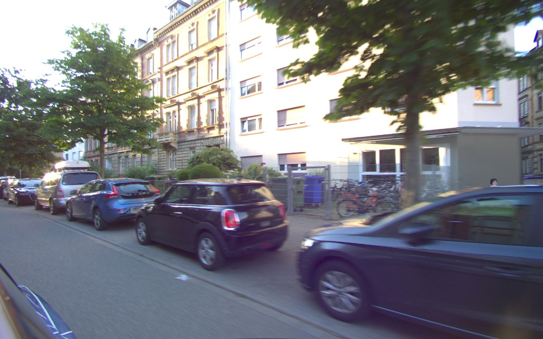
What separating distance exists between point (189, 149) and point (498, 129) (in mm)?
22260

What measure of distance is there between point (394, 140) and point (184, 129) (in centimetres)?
1933

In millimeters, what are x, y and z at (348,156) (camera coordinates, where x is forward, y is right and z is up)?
(15799, 4527, 672)

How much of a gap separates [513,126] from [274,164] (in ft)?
40.7

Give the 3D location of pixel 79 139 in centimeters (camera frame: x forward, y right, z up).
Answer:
(1176, -785, 120)

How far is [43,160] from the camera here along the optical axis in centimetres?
2541

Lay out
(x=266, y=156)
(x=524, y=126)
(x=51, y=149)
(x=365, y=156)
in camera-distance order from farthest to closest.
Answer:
(x=51, y=149) → (x=266, y=156) → (x=365, y=156) → (x=524, y=126)

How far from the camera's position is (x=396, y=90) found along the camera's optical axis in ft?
14.2

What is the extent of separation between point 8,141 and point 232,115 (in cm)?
1848

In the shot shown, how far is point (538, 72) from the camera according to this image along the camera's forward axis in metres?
3.66

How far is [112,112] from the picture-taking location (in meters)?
12.8

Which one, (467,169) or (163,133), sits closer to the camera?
(467,169)

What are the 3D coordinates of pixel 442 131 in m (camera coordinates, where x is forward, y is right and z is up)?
(12.15, 7.54, 1.56)

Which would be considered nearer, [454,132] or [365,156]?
[454,132]

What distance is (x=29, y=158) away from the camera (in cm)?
2499

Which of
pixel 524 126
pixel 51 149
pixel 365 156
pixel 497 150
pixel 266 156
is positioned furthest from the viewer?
pixel 51 149

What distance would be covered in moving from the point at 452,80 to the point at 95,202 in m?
8.64

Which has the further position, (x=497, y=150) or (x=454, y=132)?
(x=497, y=150)

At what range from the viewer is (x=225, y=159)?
1900 cm

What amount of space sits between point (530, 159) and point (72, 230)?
95.5 ft

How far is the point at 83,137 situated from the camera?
12.3 m

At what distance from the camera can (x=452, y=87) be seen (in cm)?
403

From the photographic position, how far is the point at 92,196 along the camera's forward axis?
8.16 meters
